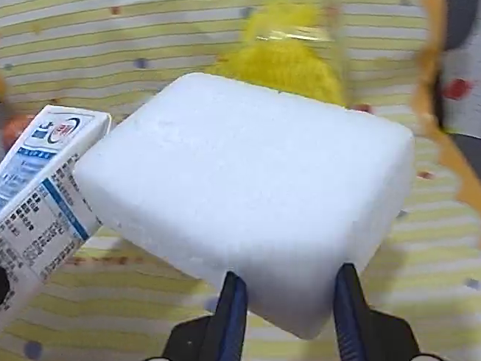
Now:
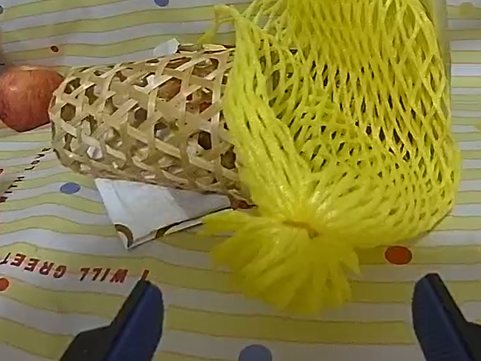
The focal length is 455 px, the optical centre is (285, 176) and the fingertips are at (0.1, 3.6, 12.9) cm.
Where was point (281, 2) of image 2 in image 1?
[229, 68]
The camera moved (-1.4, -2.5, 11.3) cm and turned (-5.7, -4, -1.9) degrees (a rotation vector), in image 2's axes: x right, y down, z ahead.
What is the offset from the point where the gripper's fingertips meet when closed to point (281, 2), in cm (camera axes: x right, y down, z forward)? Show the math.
Same point in image 1: (229, 68)
Lens distortion: too large to triangulate
Estimated depth ≈ 27.1 cm
Right of the camera ≈ -0.2 cm
Down from the camera ≈ -10.9 cm
Offset = (right, down, depth) − fingertips = (-0.2, -10.9, 27.1) − (0.1, 3.6, 12.9) = (-0.3, -14.5, 14.2) cm
Is that point where the fingertips would close? no
